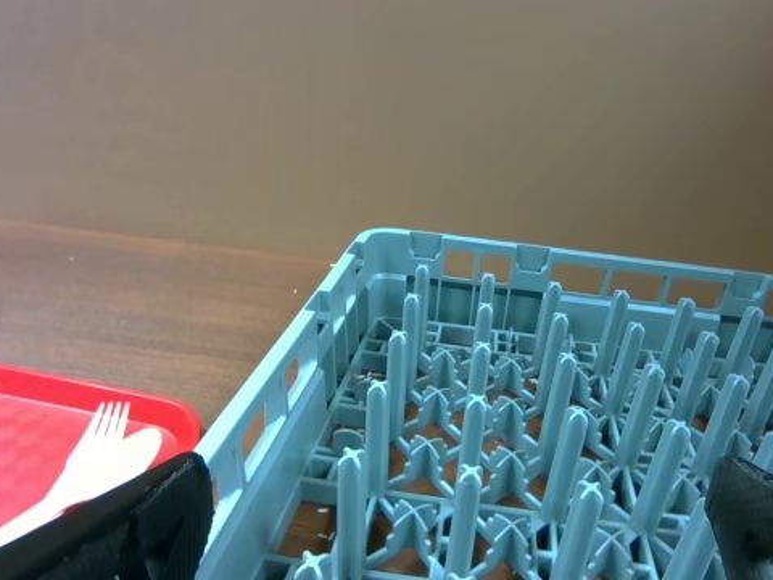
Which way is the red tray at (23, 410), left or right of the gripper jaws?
left
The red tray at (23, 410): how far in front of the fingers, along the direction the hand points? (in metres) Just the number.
0.21
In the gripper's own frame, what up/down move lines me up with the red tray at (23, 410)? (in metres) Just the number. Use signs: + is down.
0.15
